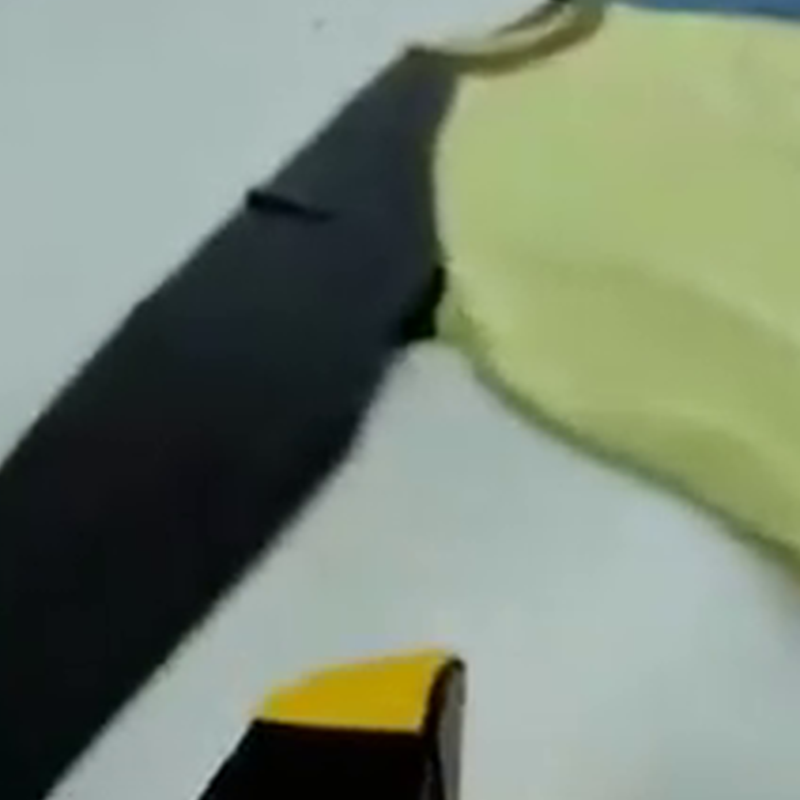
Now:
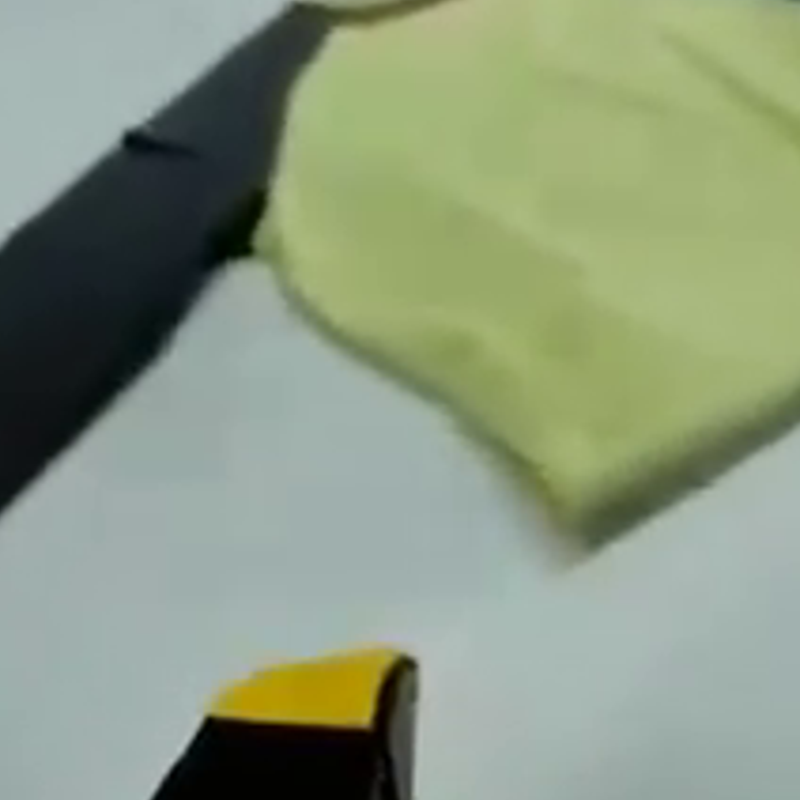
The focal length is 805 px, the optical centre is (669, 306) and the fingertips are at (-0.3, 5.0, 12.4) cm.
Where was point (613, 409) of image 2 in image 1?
out of view
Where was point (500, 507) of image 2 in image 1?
[760, 599]
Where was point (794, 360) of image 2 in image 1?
out of view
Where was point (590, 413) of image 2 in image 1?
out of view
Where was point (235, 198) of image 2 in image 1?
[410, 274]
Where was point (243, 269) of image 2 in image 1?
[428, 353]
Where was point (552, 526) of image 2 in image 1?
out of view
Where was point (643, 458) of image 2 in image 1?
out of view
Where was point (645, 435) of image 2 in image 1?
out of view
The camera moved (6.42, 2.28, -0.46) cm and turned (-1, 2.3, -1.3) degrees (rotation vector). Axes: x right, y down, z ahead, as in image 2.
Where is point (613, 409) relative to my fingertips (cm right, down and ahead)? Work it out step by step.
Match in image 1: out of view, so can't triangulate
Estimated depth: about 23.0 cm
Right of the camera = (x - centre x) * depth / focal length = (613 - 669) * 23.0 / 805 = -1.6 cm
Down from the camera = (y - centre y) * depth / focal length = (409 - 306) * 23.0 / 805 = 2.9 cm
Offset = (right, down, depth) - fingertips = (-1.6, 2.9, 23.0) - (-0.3, 5.0, 12.4) = (-1.3, -2.1, 10.6) cm
Between the fingers? no
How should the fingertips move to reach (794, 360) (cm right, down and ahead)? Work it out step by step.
Match in image 1: out of view, so can't triangulate
Estimated depth: about 25.9 cm
Right of the camera = (x - centre x) * depth / focal length = (794 - 669) * 25.9 / 805 = 4.0 cm
Down from the camera = (y - centre y) * depth / focal length = (360 - 306) * 25.9 / 805 = 1.7 cm
Offset = (right, down, depth) - fingertips = (4.0, 1.7, 25.9) - (-0.3, 5.0, 12.4) = (4.3, -3.3, 13.5) cm
Between the fingers? no
